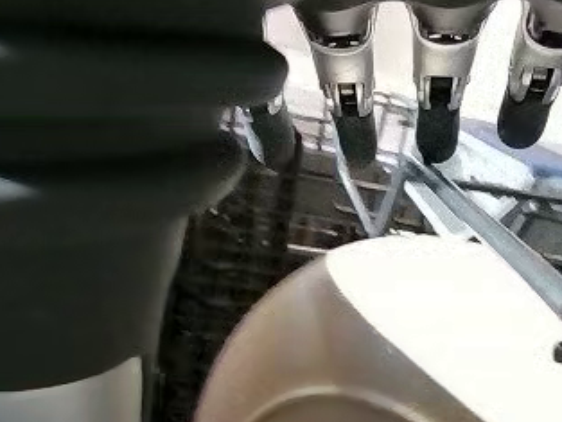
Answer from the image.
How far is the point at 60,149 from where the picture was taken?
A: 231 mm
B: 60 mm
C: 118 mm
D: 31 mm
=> B
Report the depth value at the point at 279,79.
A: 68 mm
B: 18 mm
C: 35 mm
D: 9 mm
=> A
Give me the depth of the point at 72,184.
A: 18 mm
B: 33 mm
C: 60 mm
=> C
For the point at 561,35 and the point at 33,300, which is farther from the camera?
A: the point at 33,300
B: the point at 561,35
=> B
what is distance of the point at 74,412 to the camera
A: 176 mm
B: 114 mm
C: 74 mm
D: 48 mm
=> C
